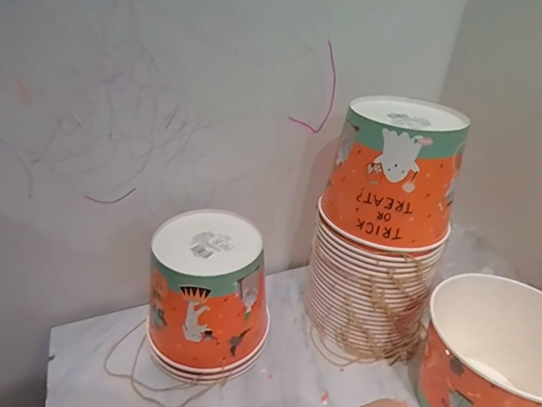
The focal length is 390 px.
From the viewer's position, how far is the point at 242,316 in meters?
0.45

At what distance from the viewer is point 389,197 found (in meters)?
0.41

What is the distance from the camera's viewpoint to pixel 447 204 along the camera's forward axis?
426 mm

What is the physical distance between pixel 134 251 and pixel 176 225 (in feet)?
0.32

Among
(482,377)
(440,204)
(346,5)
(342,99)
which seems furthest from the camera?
(342,99)

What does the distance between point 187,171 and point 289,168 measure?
14.8cm

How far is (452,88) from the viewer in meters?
0.59

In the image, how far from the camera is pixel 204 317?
42.7 centimetres

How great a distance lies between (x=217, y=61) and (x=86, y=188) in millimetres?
223

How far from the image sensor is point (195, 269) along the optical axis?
425 millimetres

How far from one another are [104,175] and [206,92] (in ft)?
0.53

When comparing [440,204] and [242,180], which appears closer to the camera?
[440,204]

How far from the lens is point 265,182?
1.853ft

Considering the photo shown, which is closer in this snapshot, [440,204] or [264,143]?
[440,204]

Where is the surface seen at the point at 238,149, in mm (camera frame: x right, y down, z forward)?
(-44, -74, 527)

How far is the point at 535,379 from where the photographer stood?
0.44m

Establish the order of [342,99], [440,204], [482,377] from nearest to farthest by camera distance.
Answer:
[482,377]
[440,204]
[342,99]

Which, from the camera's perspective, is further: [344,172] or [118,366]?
[118,366]

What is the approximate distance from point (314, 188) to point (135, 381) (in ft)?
1.16

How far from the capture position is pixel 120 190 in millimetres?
492

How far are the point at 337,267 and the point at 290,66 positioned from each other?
0.844 feet

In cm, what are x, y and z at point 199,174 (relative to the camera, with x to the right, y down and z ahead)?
(-9.7, -4.0, 52.4)

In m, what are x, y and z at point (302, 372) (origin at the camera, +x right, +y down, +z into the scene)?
(0.040, 0.215, 0.489)
